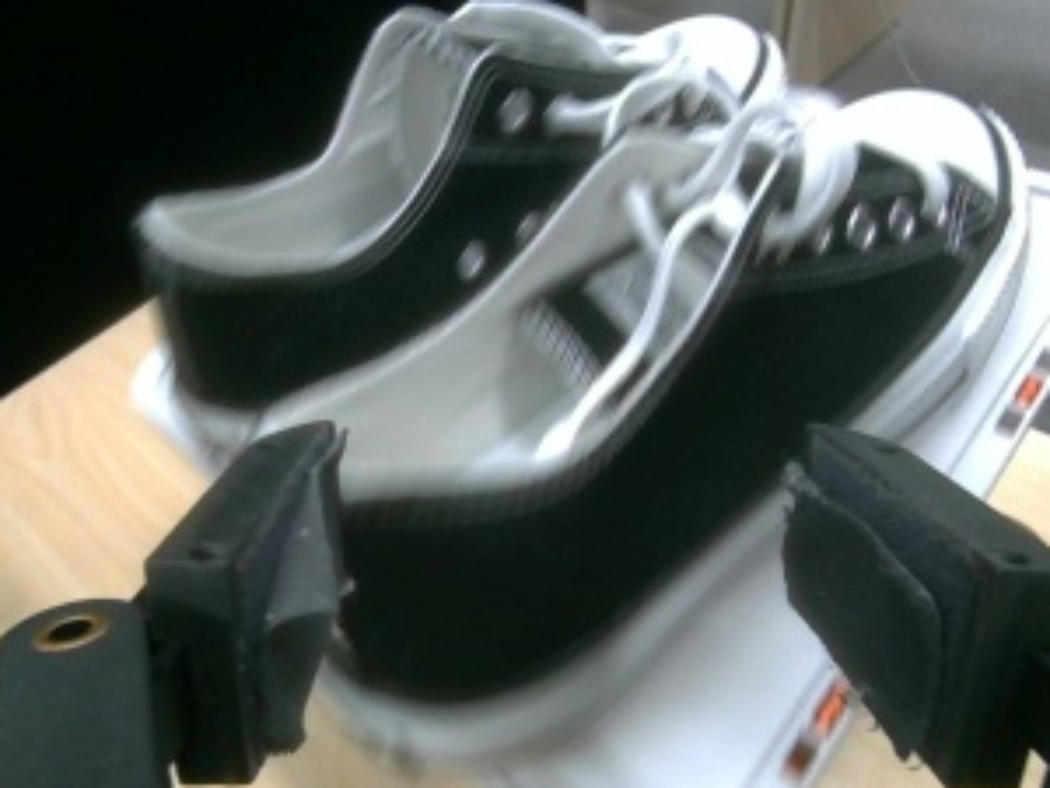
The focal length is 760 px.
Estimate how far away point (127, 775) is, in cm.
5.2
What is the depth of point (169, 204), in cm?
18.7
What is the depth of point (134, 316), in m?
0.574
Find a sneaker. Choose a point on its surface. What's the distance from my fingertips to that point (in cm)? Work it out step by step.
Where the fingertips would meet: at (555, 464), depth ≈ 11.2 cm
Sneaker: at (309, 267), depth ≈ 18.9 cm
Ahead = object depth − fingertip depth = 18.9 − 11.2 = 7.7 cm
Right of the fingertips ≈ -5.5 cm
Down from the fingertips ≈ -4.4 cm
Straight-line distance = √(ahead² + right² + down²) = √(7.7² + (-5.5)² + (-4.4)²) = 10.4 cm
